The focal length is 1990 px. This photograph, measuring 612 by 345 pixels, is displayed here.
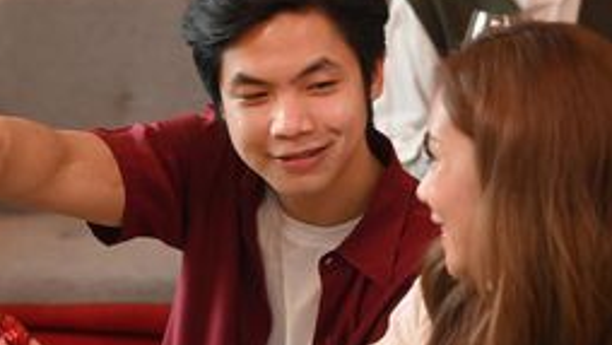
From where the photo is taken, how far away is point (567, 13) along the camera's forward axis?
3.29 meters

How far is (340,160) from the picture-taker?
205 cm

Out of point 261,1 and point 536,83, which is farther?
point 261,1

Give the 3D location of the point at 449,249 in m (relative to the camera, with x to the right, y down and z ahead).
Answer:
(0.12, 0.07, 1.74)

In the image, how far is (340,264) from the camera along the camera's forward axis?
6.79ft

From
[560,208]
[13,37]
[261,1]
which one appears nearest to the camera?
[560,208]

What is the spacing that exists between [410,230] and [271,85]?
0.71ft

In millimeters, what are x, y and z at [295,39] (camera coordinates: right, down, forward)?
(-11, -136, 2037)

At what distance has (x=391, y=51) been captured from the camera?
3.39m

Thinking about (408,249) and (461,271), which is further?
(408,249)

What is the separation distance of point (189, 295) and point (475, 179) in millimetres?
537

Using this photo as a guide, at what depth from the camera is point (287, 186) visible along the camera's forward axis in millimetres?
2045

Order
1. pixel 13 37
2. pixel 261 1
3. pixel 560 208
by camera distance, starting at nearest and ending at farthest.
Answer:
pixel 560 208, pixel 261 1, pixel 13 37

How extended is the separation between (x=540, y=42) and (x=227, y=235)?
0.55 m

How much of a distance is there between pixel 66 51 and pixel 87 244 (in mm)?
570

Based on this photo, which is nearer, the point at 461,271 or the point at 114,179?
the point at 461,271

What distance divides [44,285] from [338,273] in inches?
62.7

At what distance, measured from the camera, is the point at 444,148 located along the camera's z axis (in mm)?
1718

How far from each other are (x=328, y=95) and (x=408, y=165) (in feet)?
4.00

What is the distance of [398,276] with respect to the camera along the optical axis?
2054mm

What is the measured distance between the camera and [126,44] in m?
4.15

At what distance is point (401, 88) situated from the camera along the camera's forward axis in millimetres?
3361

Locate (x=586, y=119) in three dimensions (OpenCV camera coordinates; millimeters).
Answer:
(231, -44, 1658)
